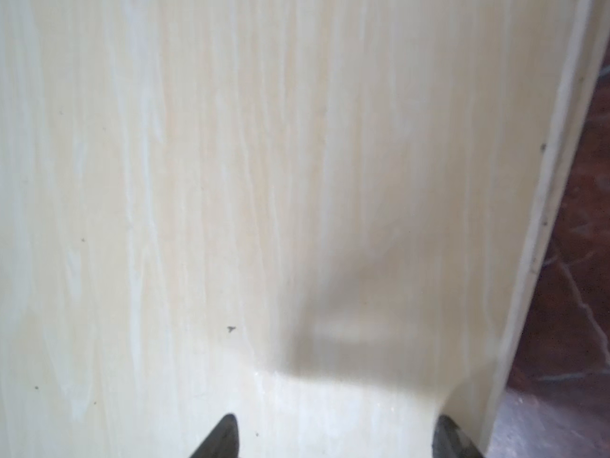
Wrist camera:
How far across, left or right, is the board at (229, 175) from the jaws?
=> 3.4 cm to the left
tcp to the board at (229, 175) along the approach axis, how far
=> about 3.6 cm
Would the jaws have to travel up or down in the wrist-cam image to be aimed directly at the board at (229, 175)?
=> up
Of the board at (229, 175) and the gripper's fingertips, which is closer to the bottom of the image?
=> the gripper's fingertips
